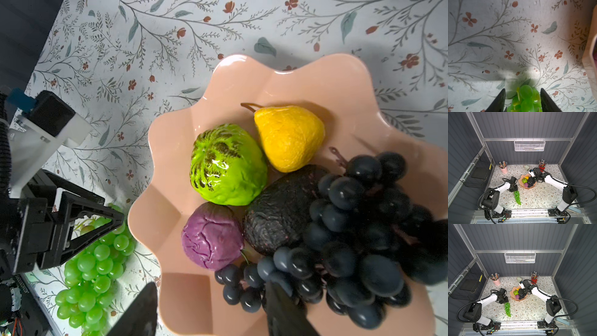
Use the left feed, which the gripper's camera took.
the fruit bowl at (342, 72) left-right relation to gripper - right
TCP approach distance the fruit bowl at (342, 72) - 110 millimetres
